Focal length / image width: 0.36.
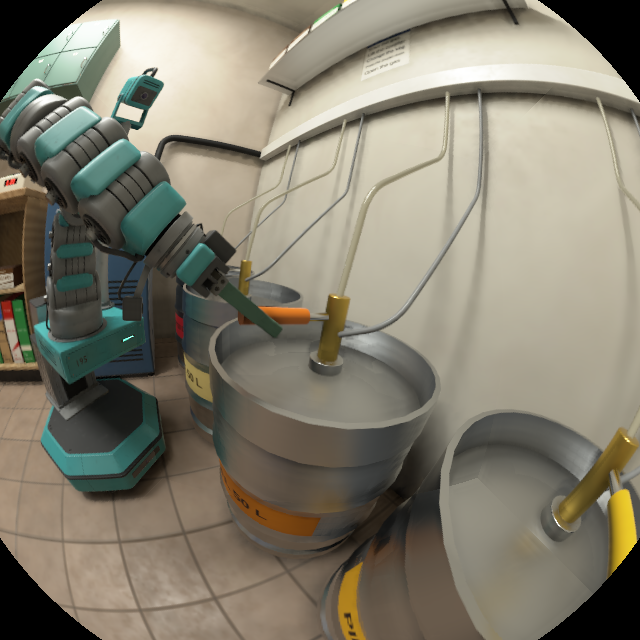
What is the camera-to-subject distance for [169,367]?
3.448 feet

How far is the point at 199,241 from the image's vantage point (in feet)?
0.654

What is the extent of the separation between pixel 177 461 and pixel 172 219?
2.489 feet

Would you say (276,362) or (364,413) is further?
(276,362)

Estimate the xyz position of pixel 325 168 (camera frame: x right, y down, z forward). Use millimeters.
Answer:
(23, -626, 825)

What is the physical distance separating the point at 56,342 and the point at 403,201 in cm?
95.6

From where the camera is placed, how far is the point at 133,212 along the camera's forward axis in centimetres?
14.1

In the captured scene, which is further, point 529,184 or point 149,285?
point 149,285

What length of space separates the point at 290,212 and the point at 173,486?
1.204m

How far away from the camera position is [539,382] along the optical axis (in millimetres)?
323

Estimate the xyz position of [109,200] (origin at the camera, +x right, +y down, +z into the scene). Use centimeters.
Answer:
(-17.6, -10.0, 12.0)

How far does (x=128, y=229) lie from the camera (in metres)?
0.141

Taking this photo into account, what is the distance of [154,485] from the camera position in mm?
448

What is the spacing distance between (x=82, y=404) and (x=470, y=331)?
1142mm

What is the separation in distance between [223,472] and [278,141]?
1481mm

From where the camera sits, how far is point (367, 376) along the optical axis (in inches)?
16.05

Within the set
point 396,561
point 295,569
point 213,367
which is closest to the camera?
point 396,561

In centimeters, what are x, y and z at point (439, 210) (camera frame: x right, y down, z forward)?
(30.3, -27.8, 49.4)

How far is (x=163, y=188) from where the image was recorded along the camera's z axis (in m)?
0.158

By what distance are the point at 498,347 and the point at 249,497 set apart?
0.567 metres

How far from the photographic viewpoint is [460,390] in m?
0.478

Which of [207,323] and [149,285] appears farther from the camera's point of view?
[149,285]

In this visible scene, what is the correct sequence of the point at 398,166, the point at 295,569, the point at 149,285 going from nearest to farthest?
the point at 295,569
the point at 398,166
the point at 149,285
